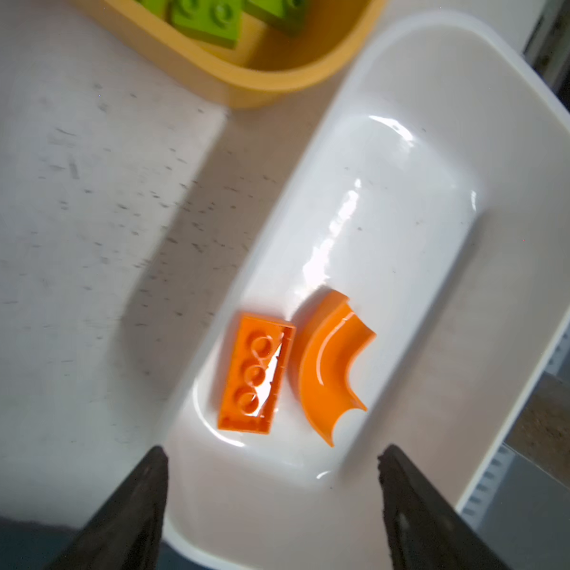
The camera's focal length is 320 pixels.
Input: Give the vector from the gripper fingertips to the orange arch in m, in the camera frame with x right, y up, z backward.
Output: [0.037, 0.000, -0.103]
